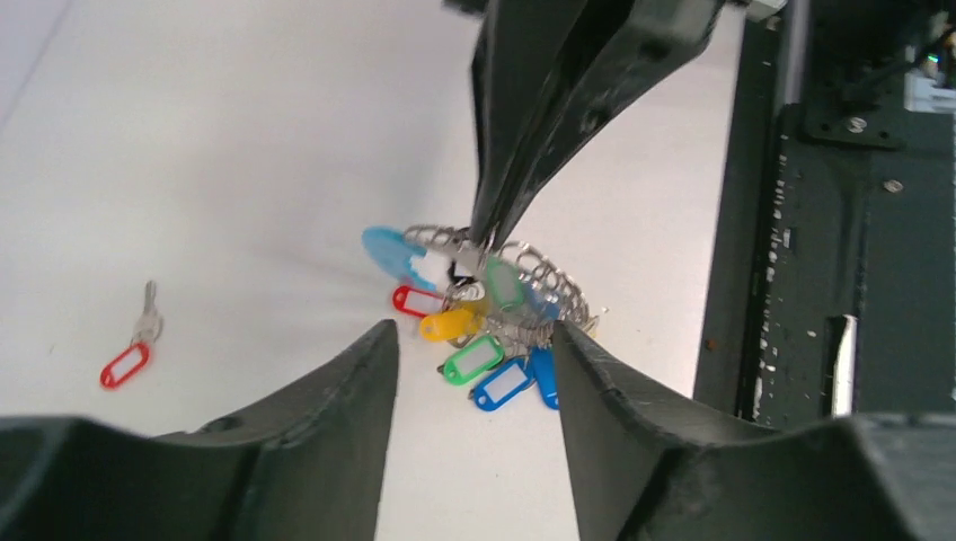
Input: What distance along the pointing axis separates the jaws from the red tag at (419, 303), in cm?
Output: 14.4 cm
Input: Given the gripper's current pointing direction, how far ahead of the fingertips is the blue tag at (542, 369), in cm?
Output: 8.8 cm
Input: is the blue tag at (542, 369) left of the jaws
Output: No
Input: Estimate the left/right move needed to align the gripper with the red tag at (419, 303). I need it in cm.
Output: Left: 4.6 cm
